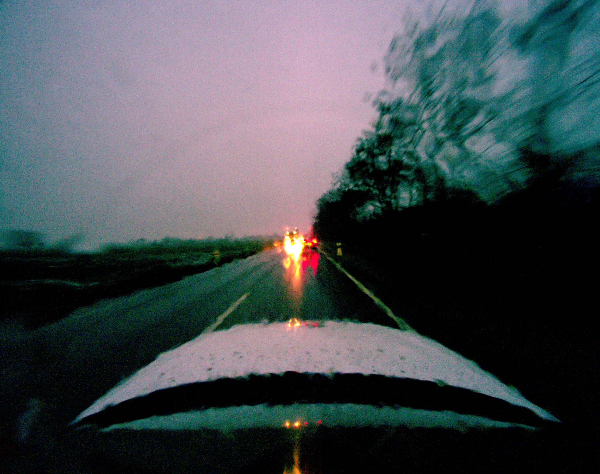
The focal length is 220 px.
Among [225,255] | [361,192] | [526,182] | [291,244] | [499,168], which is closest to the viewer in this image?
[526,182]

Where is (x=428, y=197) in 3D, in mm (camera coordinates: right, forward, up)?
(7073, 12772, 2140)

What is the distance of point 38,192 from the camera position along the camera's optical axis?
7487 mm

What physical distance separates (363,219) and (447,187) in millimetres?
17565

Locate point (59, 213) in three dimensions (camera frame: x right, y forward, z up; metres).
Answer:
(-8.50, 7.80, 0.77)

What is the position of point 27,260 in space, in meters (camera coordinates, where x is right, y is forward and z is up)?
(-9.01, 7.30, -0.81)

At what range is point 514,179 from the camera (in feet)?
43.5

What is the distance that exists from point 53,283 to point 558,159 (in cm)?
3157

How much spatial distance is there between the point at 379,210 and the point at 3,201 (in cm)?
2802

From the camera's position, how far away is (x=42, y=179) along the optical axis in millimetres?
7553

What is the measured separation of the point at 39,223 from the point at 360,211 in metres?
31.2

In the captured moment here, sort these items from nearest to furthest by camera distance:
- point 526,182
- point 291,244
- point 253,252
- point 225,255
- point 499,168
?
point 526,182 → point 499,168 → point 225,255 → point 253,252 → point 291,244

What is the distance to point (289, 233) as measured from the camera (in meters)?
57.0

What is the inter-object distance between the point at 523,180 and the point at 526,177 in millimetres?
806

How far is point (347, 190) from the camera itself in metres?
23.0

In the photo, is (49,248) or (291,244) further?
(291,244)

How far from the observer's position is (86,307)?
7.30 metres

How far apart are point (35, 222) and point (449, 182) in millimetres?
18531

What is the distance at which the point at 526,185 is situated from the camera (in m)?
10.8

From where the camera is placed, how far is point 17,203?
7.22 meters

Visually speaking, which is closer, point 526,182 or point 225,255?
point 526,182

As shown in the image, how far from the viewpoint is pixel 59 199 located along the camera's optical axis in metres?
7.76

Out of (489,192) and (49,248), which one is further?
(489,192)
